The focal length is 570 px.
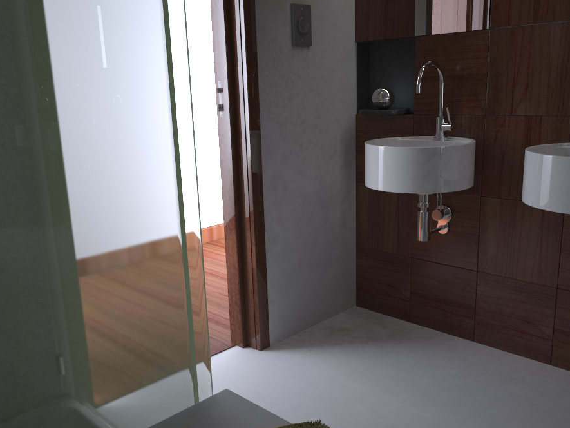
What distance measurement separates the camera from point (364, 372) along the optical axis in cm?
222

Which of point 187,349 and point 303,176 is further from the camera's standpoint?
point 303,176

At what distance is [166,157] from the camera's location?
109 cm

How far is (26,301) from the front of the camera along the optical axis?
0.93m

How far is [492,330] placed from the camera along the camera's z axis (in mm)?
2384

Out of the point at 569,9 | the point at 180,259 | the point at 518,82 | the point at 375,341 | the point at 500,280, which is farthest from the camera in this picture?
the point at 375,341

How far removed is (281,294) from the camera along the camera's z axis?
2.48 m

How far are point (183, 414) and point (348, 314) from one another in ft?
5.58

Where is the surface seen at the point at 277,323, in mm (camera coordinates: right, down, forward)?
(-31, 477, 2485)

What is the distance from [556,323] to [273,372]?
1.10m

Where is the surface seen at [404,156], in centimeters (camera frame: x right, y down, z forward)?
(43, -21, 206)

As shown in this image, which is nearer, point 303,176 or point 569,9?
point 569,9

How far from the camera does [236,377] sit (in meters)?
2.21

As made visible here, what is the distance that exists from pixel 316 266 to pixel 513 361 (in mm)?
904

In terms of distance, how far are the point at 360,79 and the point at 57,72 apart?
193cm

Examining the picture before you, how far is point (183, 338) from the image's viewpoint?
1173 mm

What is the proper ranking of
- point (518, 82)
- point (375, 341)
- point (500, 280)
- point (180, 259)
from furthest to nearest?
point (375, 341) → point (500, 280) → point (518, 82) → point (180, 259)

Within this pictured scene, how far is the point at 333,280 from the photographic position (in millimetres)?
2728

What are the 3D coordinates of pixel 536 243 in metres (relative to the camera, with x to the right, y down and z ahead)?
(0.95, 0.11, 2.19)

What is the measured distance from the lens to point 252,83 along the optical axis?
7.23 feet

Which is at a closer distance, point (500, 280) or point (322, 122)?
point (500, 280)

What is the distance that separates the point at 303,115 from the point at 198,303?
1402 millimetres

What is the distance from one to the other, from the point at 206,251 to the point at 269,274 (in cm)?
160
